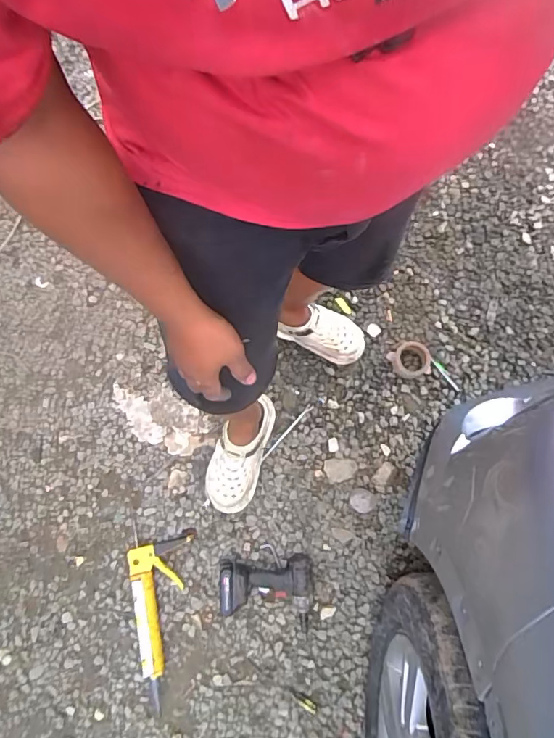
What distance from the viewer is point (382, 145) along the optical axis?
303 millimetres

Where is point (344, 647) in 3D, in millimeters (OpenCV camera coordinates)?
(164, 675, 1160)

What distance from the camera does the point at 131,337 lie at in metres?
1.35

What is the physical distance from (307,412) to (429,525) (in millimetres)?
522

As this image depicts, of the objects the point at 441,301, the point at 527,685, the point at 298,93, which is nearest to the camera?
the point at 298,93

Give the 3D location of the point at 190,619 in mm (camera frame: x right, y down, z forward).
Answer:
(-213, 617, 1180)

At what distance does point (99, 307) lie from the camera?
137.0cm

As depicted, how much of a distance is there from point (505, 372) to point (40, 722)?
1.45 m

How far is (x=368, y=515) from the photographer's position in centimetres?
123.2

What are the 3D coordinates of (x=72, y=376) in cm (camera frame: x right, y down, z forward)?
(-56.7, 2.1, 132.7)

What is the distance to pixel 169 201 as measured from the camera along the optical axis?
492 mm

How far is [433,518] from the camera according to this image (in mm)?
821

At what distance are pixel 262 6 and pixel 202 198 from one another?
290 millimetres

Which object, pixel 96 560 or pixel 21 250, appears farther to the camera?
pixel 21 250

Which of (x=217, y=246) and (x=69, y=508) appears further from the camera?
(x=69, y=508)

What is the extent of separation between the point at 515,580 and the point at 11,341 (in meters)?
1.33

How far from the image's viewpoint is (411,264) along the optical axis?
1393 mm

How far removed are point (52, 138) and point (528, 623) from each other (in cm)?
65.4

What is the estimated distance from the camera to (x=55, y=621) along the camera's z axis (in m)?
1.17

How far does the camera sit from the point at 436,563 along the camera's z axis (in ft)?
2.49

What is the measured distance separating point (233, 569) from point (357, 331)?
2.219 ft

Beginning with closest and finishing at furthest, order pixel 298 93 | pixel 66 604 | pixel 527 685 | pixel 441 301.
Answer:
pixel 298 93, pixel 527 685, pixel 66 604, pixel 441 301

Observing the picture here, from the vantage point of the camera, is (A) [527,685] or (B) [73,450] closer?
(A) [527,685]
